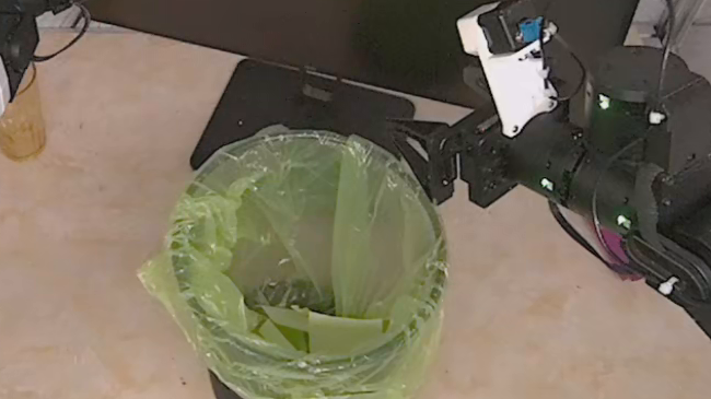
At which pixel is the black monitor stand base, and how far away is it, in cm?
(259, 95), 114.0 cm
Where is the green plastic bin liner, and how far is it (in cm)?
(304, 272), 87.6 cm
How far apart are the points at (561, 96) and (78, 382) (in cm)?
58.9
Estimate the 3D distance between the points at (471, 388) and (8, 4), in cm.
62.7
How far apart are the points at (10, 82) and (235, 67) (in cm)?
54.9
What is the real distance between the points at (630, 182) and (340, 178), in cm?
29.9
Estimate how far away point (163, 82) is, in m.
1.184
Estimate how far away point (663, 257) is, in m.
0.482
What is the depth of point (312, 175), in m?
0.804
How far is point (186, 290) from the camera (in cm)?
67.2
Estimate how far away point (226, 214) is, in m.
0.746
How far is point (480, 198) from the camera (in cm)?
60.8
